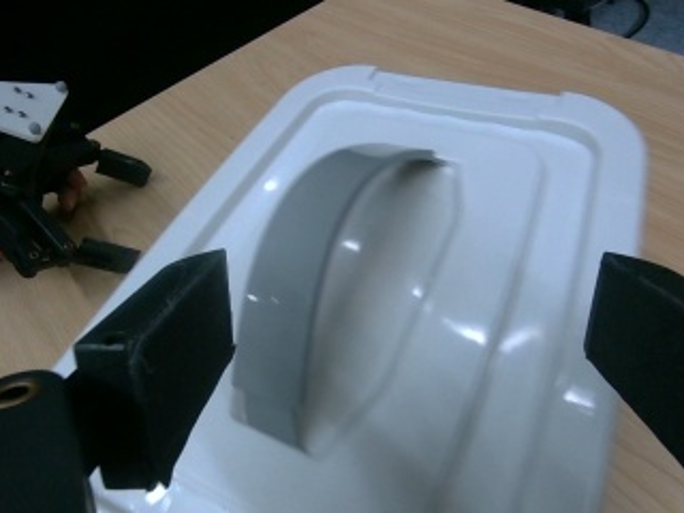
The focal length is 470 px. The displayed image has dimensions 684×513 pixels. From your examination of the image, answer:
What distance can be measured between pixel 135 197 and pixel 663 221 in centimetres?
41.6

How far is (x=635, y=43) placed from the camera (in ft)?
1.416

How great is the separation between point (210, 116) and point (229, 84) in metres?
0.054

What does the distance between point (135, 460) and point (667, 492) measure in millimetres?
256

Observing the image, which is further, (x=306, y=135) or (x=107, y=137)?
(x=107, y=137)

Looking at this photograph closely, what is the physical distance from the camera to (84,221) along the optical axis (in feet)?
1.334

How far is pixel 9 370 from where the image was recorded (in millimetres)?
325

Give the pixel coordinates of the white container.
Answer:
[509, 214]

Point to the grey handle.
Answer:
(289, 283)

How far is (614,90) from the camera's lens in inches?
15.61

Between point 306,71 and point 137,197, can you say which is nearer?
point 137,197

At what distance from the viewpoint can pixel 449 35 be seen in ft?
1.608

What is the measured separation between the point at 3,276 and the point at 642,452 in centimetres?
45.7

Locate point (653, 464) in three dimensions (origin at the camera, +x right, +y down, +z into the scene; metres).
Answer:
(0.157, 0.105, 0.226)

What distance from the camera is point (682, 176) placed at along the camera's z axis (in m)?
0.329

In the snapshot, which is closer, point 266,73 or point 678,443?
point 678,443

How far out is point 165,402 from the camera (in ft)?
0.231

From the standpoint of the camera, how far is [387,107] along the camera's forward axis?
236 mm

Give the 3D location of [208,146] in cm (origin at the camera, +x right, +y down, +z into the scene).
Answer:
(-12.5, -10.3, 44.0)
